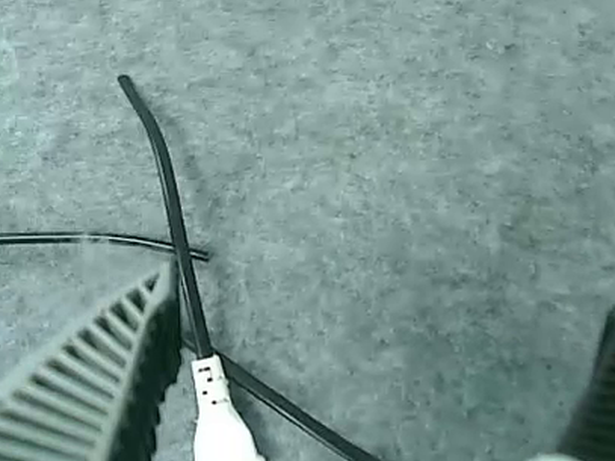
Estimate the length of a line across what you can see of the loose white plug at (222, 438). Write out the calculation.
Physical size ≈ 1.9 cm
Endpoints: (194, 438), (253, 438)
Size in pixels = 253 - 194 = 59 px
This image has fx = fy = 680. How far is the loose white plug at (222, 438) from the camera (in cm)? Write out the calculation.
Depth = focal length * physical size / size in pixels = 680 * 1.9 / 59 = 21.9 cm
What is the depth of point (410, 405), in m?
0.227
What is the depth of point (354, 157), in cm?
26.2
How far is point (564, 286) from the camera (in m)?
0.238
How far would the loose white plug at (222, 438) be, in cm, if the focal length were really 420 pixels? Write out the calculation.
Depth = focal length * physical size / size in pixels = 420 * 1.9 / 59 = 13.5 cm
